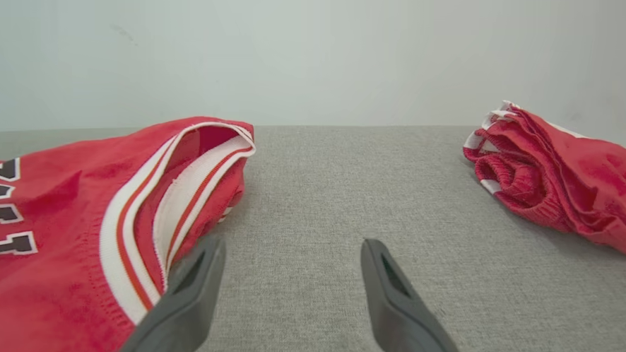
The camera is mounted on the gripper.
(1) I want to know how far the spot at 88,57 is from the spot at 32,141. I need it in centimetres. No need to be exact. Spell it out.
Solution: twenty-nine centimetres
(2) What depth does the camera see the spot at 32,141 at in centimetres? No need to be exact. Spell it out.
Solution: thirty-nine centimetres
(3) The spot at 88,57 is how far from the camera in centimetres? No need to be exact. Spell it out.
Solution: sixty-one centimetres
